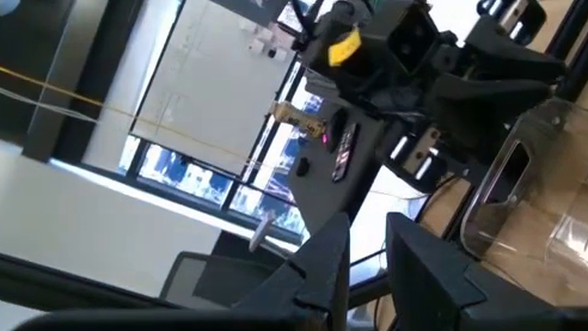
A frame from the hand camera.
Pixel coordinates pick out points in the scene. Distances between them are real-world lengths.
Point (198,158) lies at a distance from point (146,25) of about 1.08 metres.
The photo places point (32,71) at a depth of 3.06 metres.
Between point (198,158) and point (95,284), the one lying at greater depth is point (198,158).
